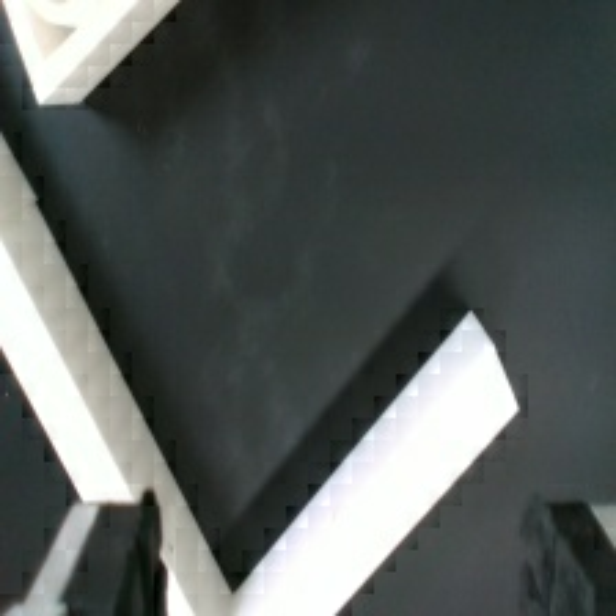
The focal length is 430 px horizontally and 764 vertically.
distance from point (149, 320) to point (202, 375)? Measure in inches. About 1.1 inches, straight-line.
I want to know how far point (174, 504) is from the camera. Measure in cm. 21.4 centimetres, roughly.
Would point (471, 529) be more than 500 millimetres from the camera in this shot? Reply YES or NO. NO.
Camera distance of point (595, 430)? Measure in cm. Close to 21.5 centimetres.
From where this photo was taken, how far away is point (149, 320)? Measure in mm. Point (149, 320) sits about 205 millimetres away.
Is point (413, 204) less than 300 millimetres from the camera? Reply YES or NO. YES.
